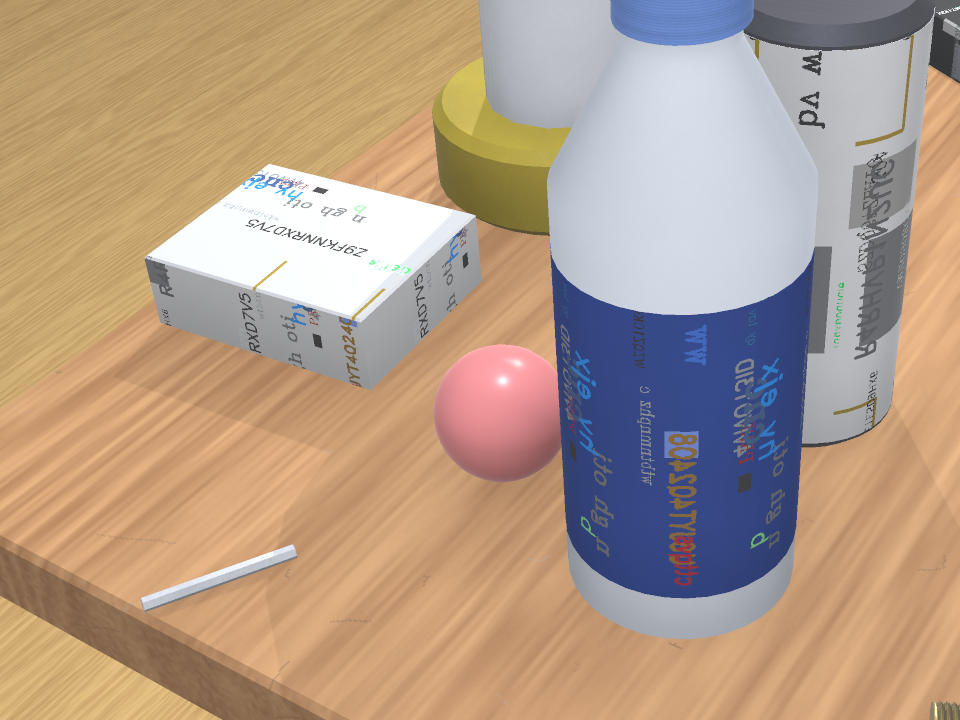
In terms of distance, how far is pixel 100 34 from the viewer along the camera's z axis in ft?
8.56

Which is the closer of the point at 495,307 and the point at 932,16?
the point at 932,16

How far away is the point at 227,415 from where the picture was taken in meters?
0.48

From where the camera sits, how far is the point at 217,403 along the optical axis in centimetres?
48.5

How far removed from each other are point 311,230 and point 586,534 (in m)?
0.18

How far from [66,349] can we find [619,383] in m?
1.60

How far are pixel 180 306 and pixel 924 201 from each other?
0.27 meters

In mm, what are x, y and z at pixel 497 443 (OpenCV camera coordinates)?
(5, 23, 420)

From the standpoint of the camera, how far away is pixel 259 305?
489mm

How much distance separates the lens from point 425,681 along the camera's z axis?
38.4cm

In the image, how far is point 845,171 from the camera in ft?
1.26

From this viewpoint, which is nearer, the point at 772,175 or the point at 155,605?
the point at 772,175

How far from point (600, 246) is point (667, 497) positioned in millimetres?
69

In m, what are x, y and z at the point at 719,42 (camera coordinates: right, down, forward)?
(0.049, -0.065, 0.311)

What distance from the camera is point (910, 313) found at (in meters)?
0.49

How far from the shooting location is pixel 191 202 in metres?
2.12
